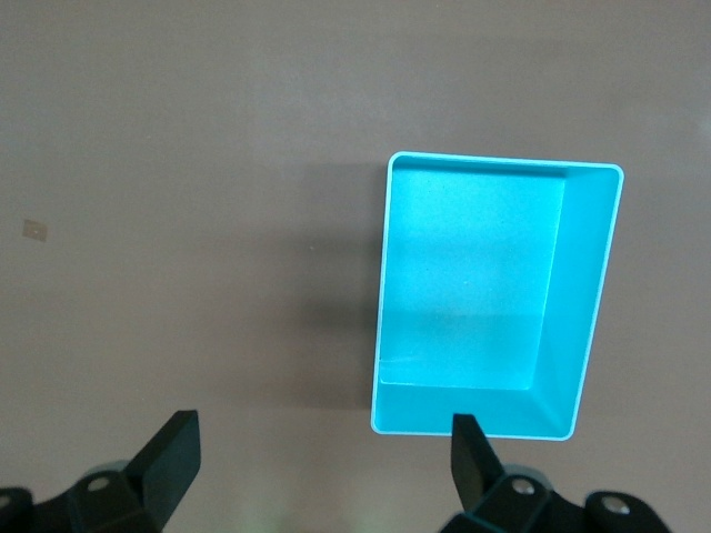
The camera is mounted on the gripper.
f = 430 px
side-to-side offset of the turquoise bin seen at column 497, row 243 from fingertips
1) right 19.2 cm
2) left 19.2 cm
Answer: 1) right 19.2 cm
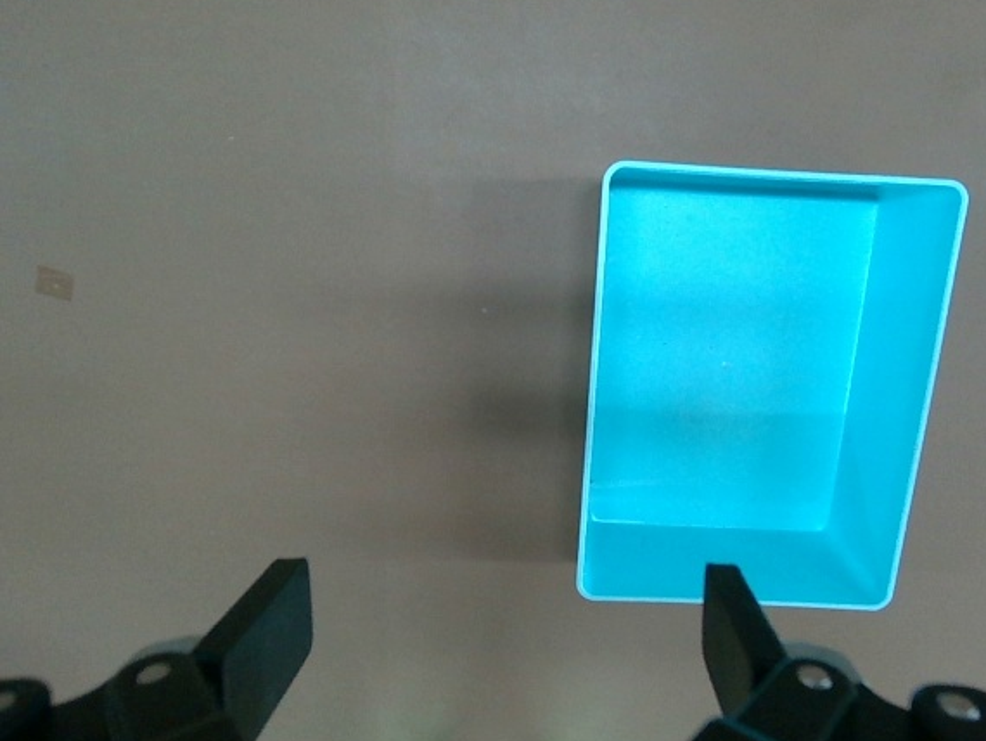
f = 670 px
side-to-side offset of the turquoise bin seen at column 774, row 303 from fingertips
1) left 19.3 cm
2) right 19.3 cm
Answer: 2) right 19.3 cm
